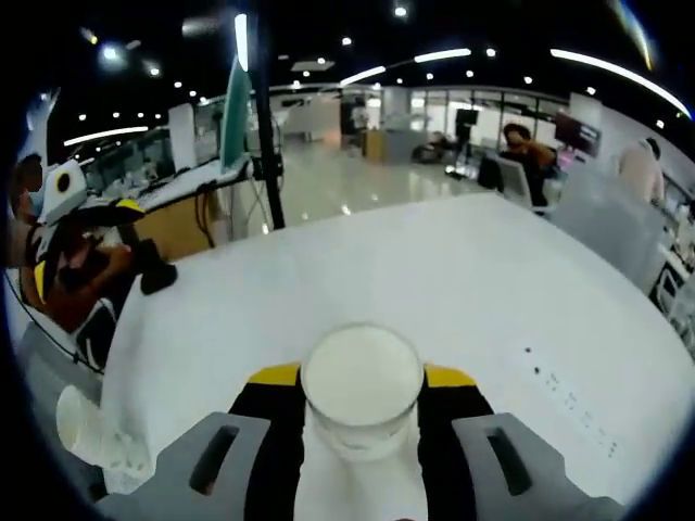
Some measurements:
the depth at the spot at <181, 236>?
Answer: ~130.2 cm
7 cm — is the spot at <393, 350> closer than that to the camera? Write 1 for yes and 0 for no.
Answer: 0
Less than 30 cm from the camera: is that where the spot at <403, 223> is? Write 1 for yes and 0 for no.
Answer: 0
Please report the distance between the lens and the spot at <515, 114>.
Answer: ~369.9 cm
How far is the spot at <181, 236> located from the spot at <393, 350>?
Answer: ~179.5 cm
If I'm looking through this camera, how far away is the spot at <346, 149>?
Answer: ~527.5 cm
So how far away from us is the spot at <202, 321> in this picture?
Answer: ~27.4 cm
